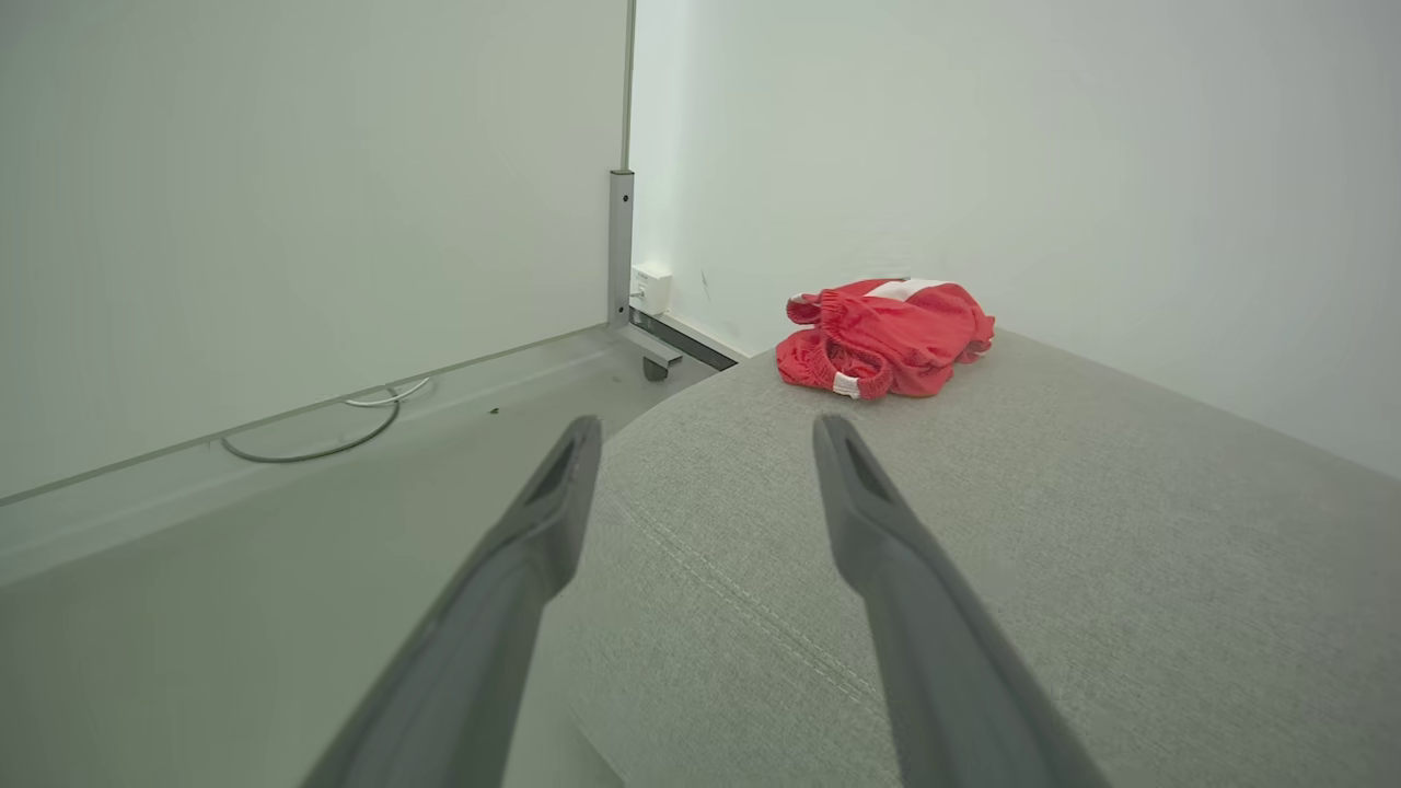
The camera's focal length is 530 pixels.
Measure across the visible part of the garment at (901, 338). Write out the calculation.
Actual size ≈ 17.5 cm
Edge pixels: (788, 338), (991, 338)
Apparent size = 991 − 788 = 203 px
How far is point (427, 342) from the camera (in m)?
0.812
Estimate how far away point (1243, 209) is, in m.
0.540
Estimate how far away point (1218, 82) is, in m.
0.520
